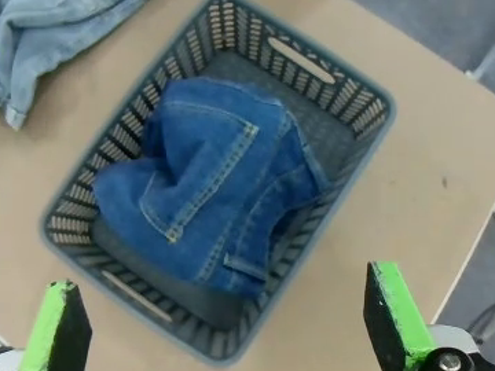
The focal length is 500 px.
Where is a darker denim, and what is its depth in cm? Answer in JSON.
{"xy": [227, 165], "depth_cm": 42.0}
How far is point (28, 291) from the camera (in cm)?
50.2
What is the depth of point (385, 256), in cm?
56.7
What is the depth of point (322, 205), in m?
0.491
